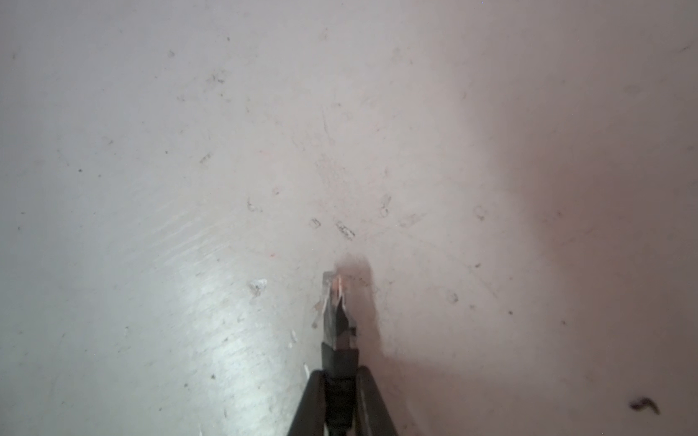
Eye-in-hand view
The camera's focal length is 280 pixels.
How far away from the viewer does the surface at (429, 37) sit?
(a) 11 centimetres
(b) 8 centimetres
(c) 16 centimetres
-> (a)
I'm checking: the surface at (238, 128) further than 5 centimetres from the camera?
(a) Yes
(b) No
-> (a)
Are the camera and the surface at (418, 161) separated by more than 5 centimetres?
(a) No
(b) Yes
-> (b)
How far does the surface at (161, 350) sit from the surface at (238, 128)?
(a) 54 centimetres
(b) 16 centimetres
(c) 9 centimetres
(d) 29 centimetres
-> (c)
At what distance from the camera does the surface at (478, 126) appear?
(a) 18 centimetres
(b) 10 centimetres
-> (b)
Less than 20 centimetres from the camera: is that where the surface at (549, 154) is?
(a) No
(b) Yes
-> (b)
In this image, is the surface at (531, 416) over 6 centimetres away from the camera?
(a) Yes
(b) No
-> (a)
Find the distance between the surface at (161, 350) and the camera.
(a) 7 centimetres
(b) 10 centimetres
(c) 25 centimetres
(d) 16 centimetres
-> (b)
